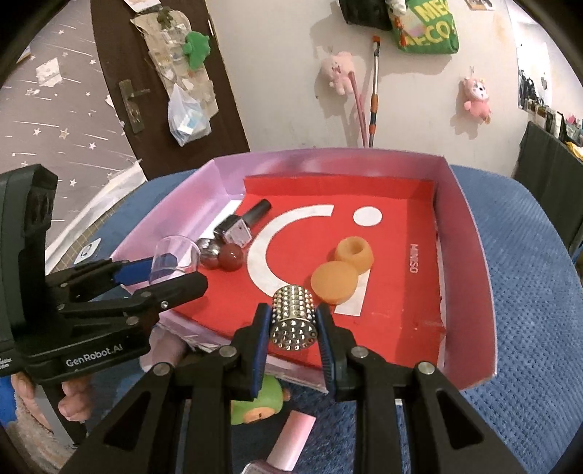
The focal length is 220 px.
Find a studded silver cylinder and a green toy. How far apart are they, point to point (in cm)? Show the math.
Studded silver cylinder: at (293, 319), depth: about 11.0 cm
Green toy: at (261, 405), depth: about 10.5 cm
Difference in the image plane: about 5.6 cm
Depth difference = 11.0 - 10.5 = 0.5 cm
Straight-line distance = sqrt(difference in the image plane^2 + depth difference^2) = sqrt(5.6^2 + 0.5^2) = 5.6 cm
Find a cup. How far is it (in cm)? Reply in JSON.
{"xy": [175, 257], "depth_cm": 15.9}
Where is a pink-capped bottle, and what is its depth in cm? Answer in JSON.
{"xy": [292, 441], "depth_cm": 10.0}
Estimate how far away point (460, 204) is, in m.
0.140
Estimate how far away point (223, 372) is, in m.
0.068
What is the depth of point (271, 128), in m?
1.290
